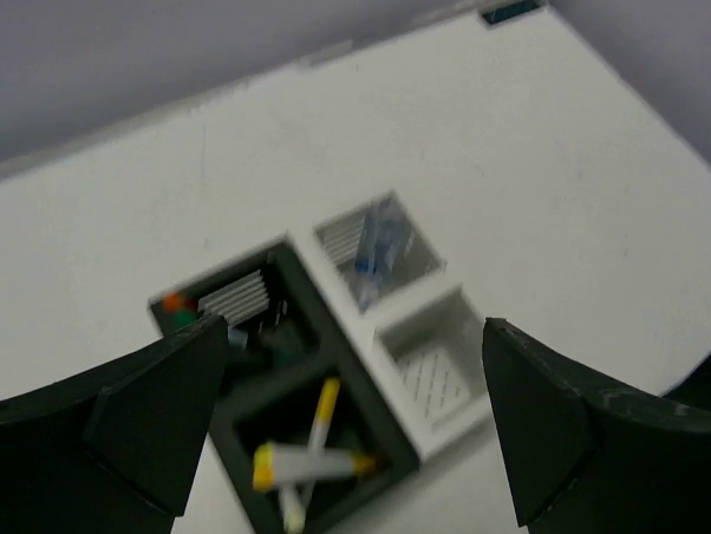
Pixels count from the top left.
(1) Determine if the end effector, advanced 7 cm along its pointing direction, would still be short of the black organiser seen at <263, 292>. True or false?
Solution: True
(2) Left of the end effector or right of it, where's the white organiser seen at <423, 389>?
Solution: right
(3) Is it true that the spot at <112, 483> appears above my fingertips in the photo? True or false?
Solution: False
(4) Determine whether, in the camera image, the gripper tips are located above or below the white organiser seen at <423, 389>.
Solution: Above
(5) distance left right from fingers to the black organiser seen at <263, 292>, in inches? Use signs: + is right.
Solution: -3.1
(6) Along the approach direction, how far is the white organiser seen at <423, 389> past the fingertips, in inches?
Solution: 4.1
